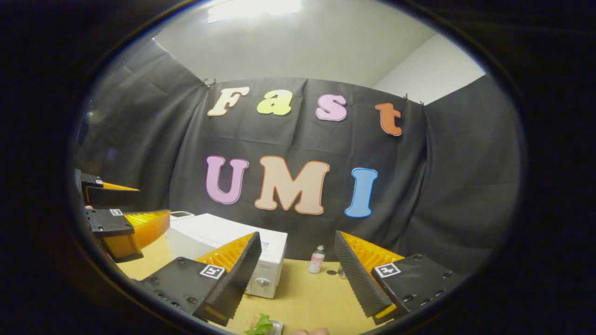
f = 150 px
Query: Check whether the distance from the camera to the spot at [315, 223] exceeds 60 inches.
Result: no
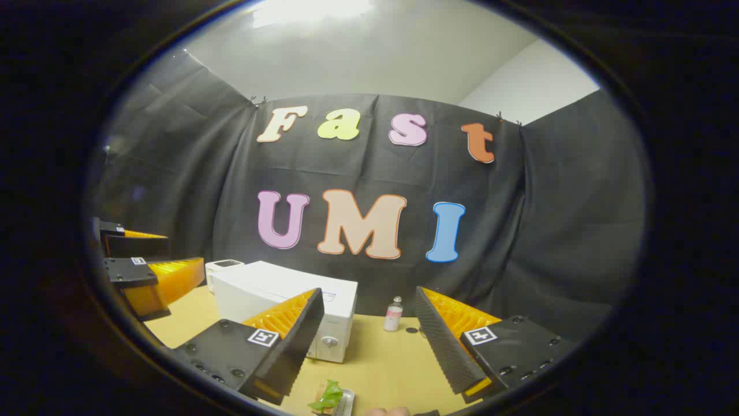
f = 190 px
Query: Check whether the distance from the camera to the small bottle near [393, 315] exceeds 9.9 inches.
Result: yes
